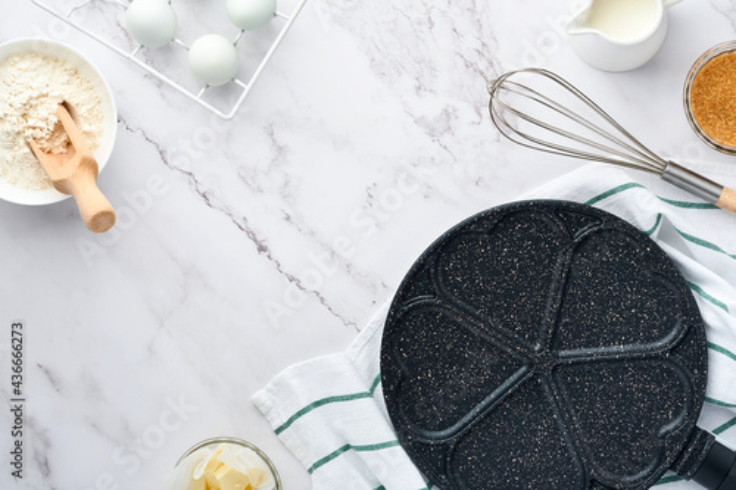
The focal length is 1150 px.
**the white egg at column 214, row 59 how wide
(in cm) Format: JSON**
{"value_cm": 4.2}

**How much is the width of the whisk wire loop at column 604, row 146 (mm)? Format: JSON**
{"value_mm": 57}

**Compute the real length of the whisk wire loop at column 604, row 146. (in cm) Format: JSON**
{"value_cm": 16.4}

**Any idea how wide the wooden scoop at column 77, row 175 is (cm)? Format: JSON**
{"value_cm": 3.8}

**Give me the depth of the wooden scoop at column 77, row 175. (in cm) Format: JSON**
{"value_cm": 90.2}

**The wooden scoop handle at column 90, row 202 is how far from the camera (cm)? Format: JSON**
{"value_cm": 89.3}

